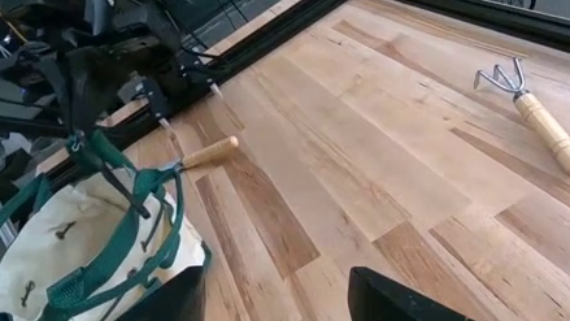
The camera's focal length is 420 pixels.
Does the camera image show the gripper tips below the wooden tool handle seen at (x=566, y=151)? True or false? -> true
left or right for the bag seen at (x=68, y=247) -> left
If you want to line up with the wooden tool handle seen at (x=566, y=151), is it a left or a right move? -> right
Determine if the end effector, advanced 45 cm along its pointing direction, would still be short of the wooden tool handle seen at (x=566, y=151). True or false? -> false
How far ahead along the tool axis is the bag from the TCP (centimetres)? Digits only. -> 29.1
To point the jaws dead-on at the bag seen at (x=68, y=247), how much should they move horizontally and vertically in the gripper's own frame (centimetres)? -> 19.2 left; 13.1 down
